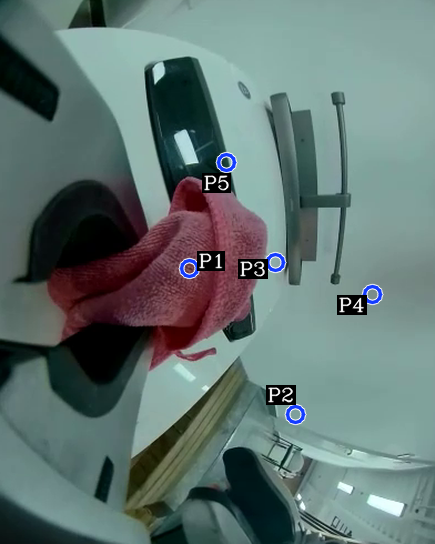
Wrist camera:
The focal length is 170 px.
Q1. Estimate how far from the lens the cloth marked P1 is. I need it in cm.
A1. 5.6 centimeters.

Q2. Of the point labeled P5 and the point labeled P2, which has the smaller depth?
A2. The point labeled P5.

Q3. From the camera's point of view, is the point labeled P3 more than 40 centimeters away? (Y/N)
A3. N.

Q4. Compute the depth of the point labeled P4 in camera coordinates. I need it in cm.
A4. 28.4 centimeters.

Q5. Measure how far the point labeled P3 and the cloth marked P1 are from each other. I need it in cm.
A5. 20.6 centimeters.

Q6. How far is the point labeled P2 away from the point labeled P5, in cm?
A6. 166.3 centimeters.

